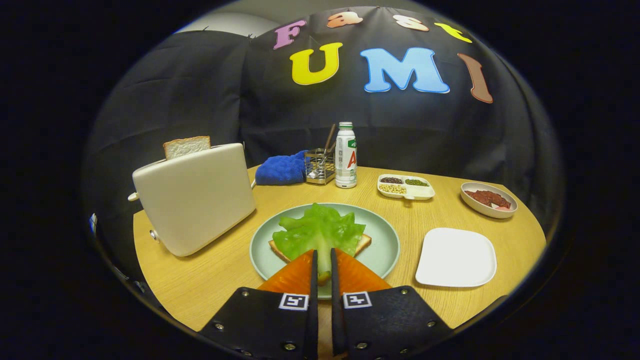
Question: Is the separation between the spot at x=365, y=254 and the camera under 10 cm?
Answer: no

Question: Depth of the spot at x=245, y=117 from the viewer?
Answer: 92.0 cm

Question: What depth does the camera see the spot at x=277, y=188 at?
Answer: 48.4 cm

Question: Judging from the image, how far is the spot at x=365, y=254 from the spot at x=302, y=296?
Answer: 16.5 cm

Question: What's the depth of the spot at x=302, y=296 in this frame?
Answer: 6.5 cm

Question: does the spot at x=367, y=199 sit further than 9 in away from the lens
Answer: yes

